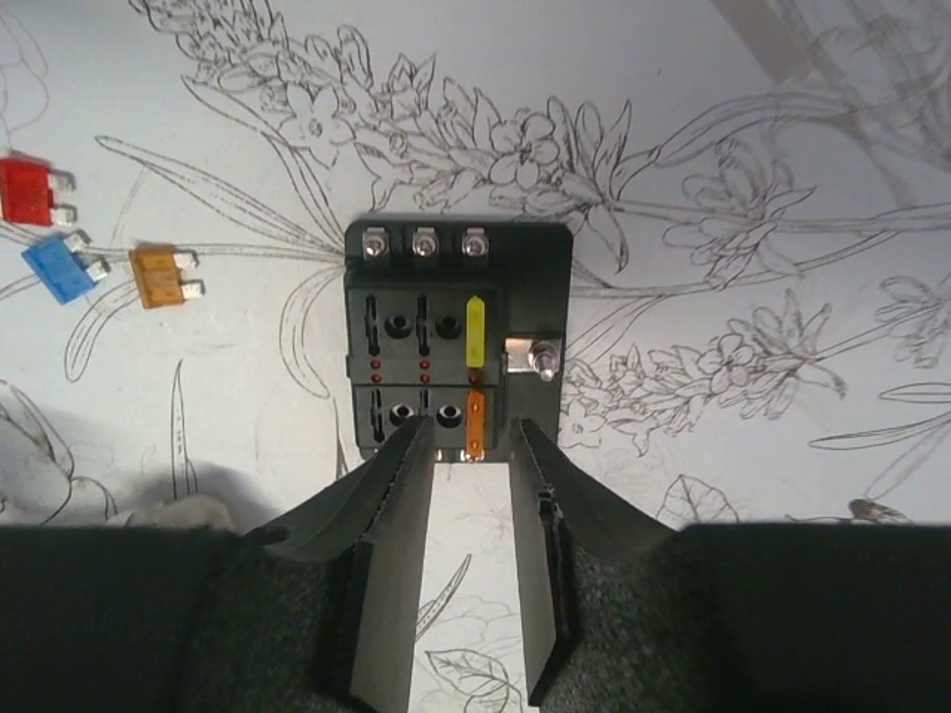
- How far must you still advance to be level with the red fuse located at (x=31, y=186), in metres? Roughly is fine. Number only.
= 0.07
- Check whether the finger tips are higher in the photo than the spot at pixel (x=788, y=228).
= no
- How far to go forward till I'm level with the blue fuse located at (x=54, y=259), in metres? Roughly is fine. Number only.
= 0.06
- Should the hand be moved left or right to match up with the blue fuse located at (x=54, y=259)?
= left
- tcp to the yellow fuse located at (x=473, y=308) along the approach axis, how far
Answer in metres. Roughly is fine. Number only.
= 0.04
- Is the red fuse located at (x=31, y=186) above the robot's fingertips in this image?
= yes
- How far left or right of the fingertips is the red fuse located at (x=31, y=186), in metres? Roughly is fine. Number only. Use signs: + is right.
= -0.13
